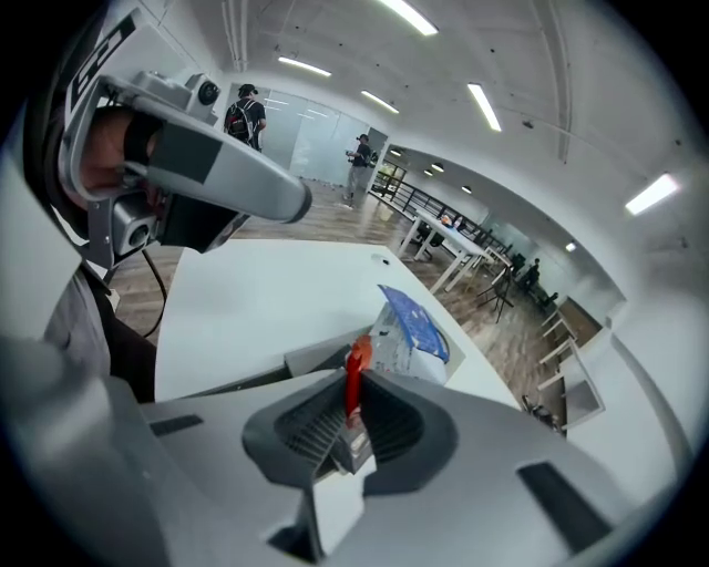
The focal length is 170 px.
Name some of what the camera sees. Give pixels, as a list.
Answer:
- thin red packet (355,377)

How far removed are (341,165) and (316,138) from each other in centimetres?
114.4

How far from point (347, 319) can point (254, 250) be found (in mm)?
249

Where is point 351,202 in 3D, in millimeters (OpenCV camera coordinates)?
(-99, -2129, 3940)

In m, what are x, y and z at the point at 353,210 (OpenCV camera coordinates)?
(-0.038, -1.662, 3.479)

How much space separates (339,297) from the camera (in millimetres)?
326

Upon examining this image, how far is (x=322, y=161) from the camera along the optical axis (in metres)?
4.374

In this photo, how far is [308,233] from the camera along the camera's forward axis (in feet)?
6.846

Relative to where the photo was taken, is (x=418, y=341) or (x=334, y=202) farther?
(x=334, y=202)

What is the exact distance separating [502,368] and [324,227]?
9.695 ft

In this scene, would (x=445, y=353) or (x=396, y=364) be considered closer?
(x=396, y=364)

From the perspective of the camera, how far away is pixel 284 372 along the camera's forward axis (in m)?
0.148

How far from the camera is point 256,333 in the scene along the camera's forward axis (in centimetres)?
21.0

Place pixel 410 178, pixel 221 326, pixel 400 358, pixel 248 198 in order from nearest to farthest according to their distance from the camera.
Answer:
pixel 248 198 < pixel 400 358 < pixel 221 326 < pixel 410 178

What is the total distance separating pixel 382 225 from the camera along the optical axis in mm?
3417

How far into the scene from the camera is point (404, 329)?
0.158 metres

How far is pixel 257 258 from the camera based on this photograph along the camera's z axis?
31.6 cm

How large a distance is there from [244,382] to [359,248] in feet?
1.466
